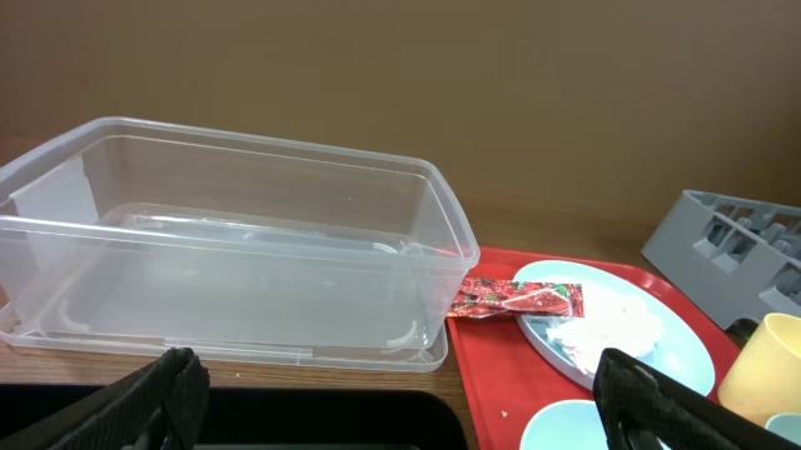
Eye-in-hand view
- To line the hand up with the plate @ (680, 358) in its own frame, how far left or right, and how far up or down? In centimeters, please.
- 25.6 cm right, then 19.9 cm down
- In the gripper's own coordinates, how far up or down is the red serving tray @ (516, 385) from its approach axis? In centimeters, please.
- 18.0 cm down
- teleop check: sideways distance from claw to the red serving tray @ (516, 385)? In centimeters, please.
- 9.1 cm right
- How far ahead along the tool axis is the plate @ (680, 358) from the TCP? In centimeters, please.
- 20.8 cm
